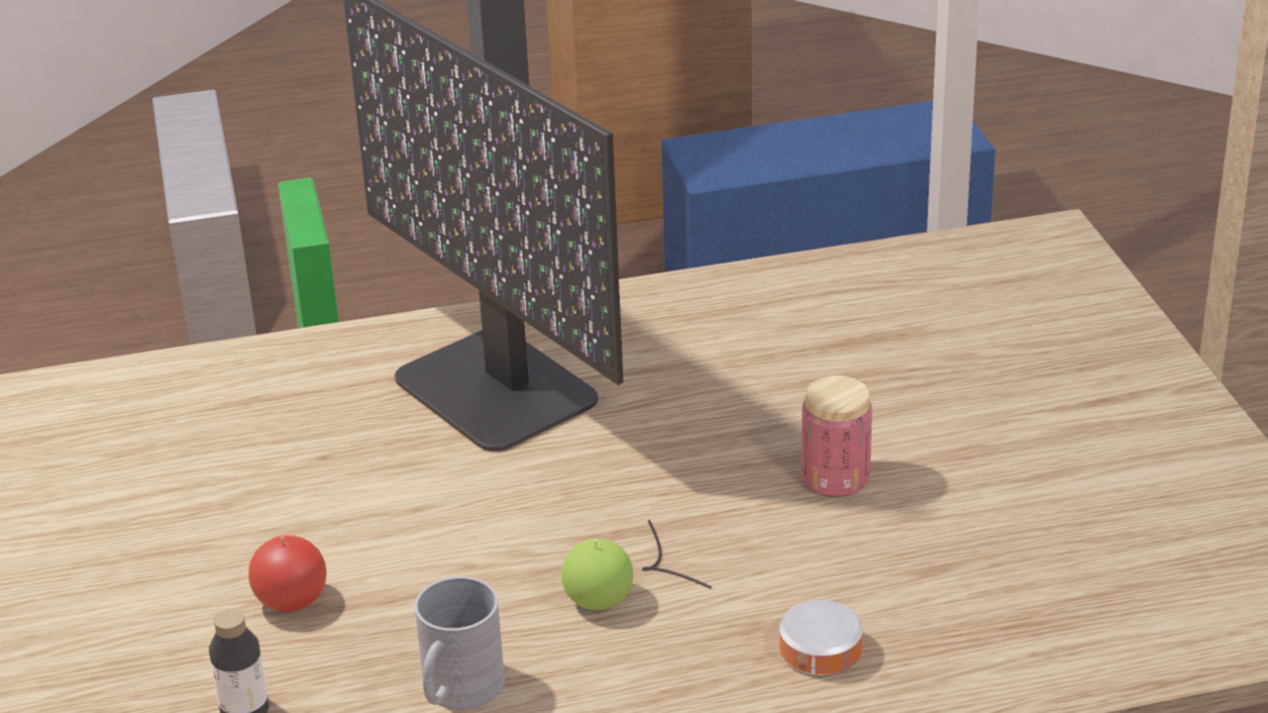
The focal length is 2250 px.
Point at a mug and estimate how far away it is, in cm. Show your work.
Location: (460, 643)
Opposite edges: (419, 646), (500, 639)
Size in pixels = √((500 - 419)² + (646 - 639)²) = 81 px
Physical size ≈ 8.1 cm
Distance from the camera = focal length × physical size / size in pixels = 2250 × 8.1 / 81 = 225.0 cm
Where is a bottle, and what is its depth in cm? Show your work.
Location: (237, 665)
Opposite edges: (211, 666), (260, 658)
Size in pixels = √((260 - 211)² + (666 - 658)²) = 50 px
Physical size ≈ 4.9 cm
Distance from the camera = focal length × physical size / size in pixels = 2250 × 4.9 / 50 = 220.5 cm
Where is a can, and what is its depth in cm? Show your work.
Location: (820, 637)
Opposite edges: (780, 637), (862, 637)
Size in pixels = 862 - 780 = 82 px
Physical size ≈ 8.3 cm
Distance from the camera = focal length × physical size / size in pixels = 2250 × 8.3 / 82 = 227.7 cm
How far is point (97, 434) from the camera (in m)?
2.673
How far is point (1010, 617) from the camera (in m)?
2.343
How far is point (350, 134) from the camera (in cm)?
495.8
